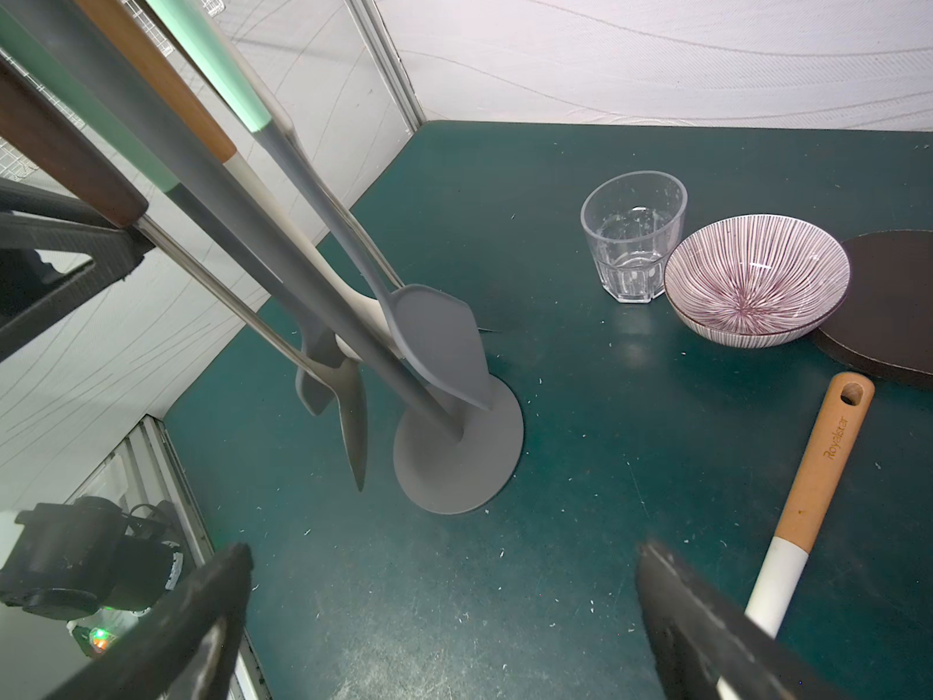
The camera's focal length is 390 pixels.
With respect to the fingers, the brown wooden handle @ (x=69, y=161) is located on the left.
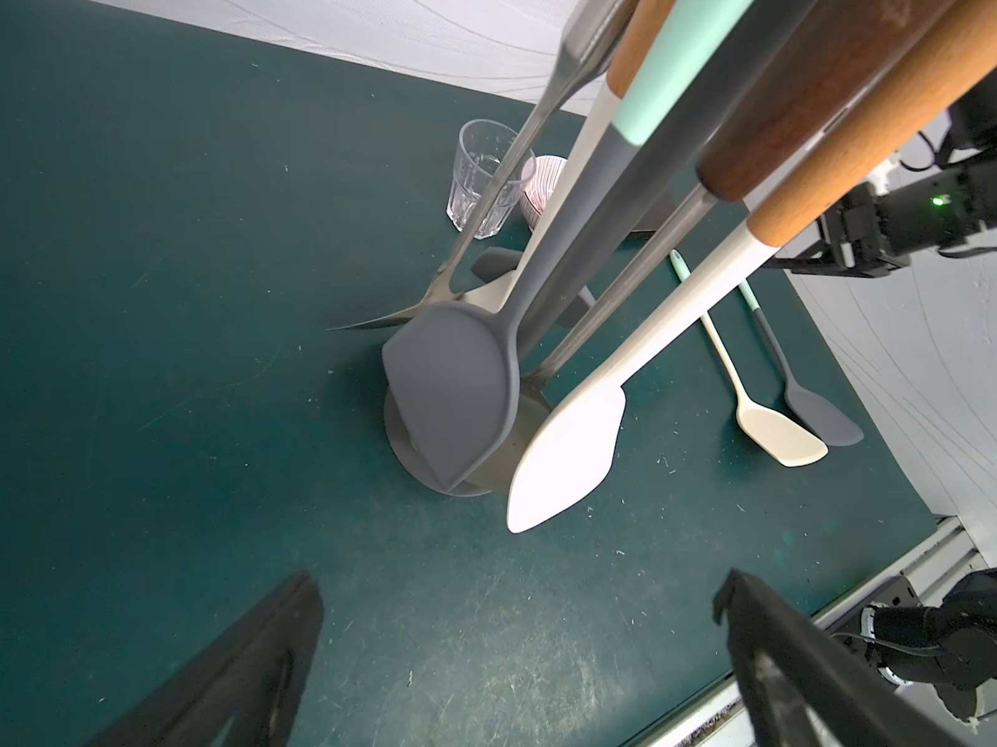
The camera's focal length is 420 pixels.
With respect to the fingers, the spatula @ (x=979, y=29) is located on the right.
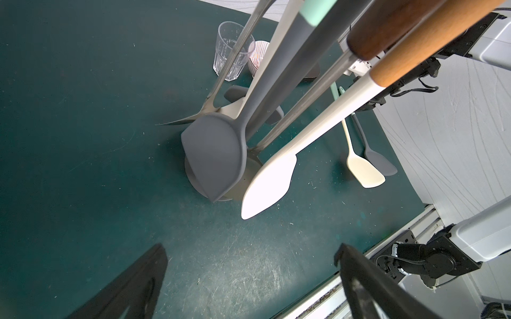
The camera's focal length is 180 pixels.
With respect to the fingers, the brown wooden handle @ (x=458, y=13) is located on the right.
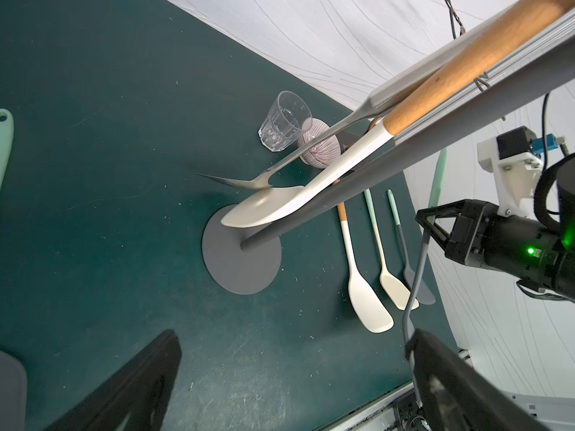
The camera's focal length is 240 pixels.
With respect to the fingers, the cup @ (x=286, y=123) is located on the left.
